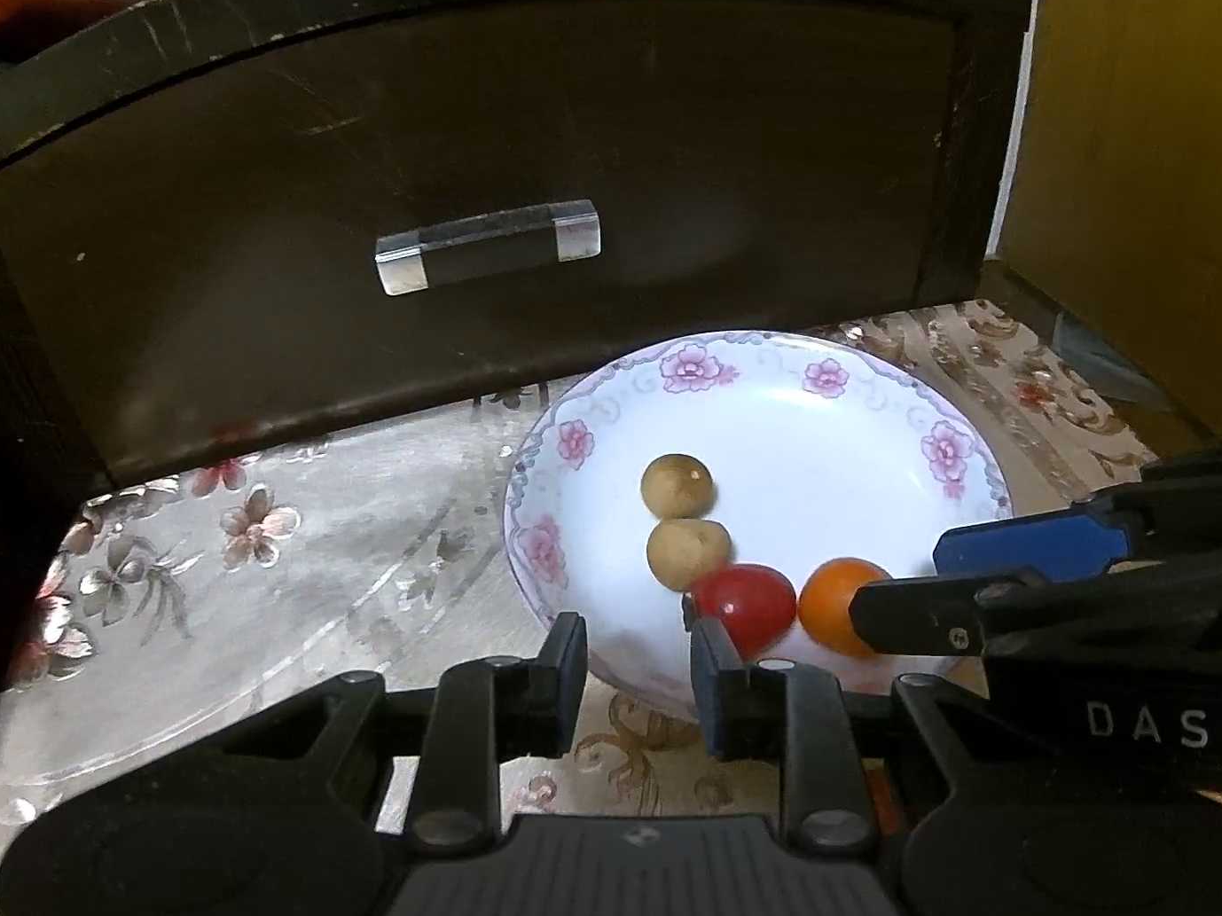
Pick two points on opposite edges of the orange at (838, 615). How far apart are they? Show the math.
Real size ≈ 2.9 cm
Edge pixels: (832, 649), (849, 557)
Size in the image = √((849 - 832)² + (649 - 557)²) = 94 px
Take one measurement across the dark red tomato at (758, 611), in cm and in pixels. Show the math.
Real size ≈ 2.9 cm
Edge pixels: (718, 570), (782, 636)
Size in the image = √((782 - 718)² + (636 - 570)²) = 92 px
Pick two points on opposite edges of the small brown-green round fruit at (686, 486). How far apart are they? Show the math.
Real size ≈ 2.7 cm
Edge pixels: (640, 486), (713, 486)
Size in the image = 713 - 640 = 73 px
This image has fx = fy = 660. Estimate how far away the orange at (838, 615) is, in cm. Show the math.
Distance from the camera = focal length × real size / size in the image = 660 × 2.9 / 94 = 20.4 cm
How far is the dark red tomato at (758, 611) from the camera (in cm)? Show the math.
Distance from the camera = focal length × real size / size in the image = 660 × 2.9 / 92 = 20.8 cm
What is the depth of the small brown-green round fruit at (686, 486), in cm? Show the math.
Distance from the camera = focal length × real size / size in the image = 660 × 2.7 / 73 = 24.4 cm
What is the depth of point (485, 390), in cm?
30.0
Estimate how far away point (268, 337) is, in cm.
25.0
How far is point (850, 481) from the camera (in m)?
0.256
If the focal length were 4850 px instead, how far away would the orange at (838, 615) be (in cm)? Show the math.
Distance from the camera = focal length × real size / size in the image = 4850 × 2.9 / 94 = 149.6 cm
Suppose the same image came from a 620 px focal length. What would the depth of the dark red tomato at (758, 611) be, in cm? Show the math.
Distance from the camera = focal length × real size / size in the image = 620 × 2.9 / 92 = 19.5 cm
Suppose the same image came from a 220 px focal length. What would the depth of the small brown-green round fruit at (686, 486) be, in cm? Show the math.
Distance from the camera = focal length × real size / size in the image = 220 × 2.7 / 73 = 8.1 cm
